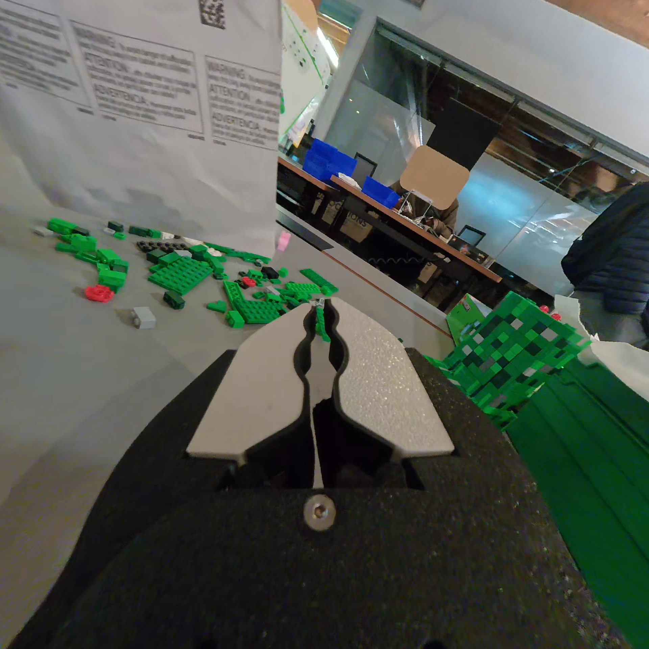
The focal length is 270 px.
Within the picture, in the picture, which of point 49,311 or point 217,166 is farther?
point 49,311

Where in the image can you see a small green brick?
[321,327]

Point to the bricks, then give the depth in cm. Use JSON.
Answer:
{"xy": [182, 274], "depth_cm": 26.8}

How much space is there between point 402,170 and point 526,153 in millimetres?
1391

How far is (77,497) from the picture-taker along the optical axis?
0.113m

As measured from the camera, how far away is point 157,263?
269mm

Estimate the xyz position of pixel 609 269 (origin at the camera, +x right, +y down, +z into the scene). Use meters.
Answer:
(1.068, -0.206, 1.020)

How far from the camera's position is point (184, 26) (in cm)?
11.6

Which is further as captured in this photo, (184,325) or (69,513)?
(184,325)

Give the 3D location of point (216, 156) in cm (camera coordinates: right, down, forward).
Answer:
(-5.8, -9.0, 14.7)

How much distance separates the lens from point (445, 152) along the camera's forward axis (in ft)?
4.893

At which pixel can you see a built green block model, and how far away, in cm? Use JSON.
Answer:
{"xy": [508, 354], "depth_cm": 24.2}

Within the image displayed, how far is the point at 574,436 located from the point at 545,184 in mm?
4073

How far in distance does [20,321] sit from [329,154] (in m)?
2.029

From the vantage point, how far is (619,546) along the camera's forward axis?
201 mm

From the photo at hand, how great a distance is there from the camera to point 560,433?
279mm

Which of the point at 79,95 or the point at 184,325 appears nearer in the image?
the point at 79,95

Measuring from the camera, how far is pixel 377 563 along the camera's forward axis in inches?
1.72

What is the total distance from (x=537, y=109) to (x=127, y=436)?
4.418 m

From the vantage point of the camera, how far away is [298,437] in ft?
0.231
